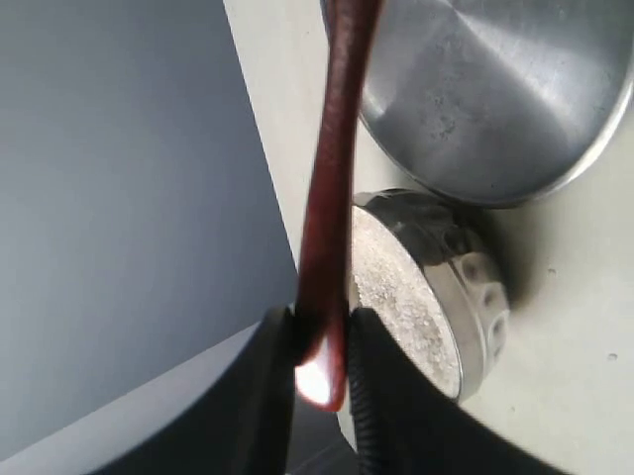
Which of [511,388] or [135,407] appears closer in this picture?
[511,388]

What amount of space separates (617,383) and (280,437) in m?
0.22

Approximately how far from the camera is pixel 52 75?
0.72m

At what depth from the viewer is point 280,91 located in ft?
1.58

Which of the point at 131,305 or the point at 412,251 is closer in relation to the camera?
the point at 412,251

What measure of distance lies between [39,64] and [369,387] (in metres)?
0.79

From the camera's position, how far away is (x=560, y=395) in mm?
287

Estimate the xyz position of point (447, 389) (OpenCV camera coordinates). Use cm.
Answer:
(7.3, 9.6, 27.0)

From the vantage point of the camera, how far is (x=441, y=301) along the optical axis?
0.759 ft

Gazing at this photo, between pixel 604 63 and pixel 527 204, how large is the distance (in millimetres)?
84

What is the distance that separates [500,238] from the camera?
277 millimetres

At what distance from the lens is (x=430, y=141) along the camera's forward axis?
0.939 ft

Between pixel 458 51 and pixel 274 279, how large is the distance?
0.90 m

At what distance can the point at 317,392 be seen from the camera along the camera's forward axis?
4.63 inches

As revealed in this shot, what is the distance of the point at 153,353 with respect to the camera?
1.02 m

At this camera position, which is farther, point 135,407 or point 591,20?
point 135,407

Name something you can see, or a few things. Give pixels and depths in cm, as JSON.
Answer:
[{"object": "steel bowl", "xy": [482, 290], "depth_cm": 24.4}, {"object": "wide flat steel plate", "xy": [494, 88], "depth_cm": 23.7}, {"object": "reddish-brown spoon", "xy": [333, 168], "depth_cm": 11.2}]

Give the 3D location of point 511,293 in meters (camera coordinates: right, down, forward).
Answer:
(0.115, 0.046, 0.287)
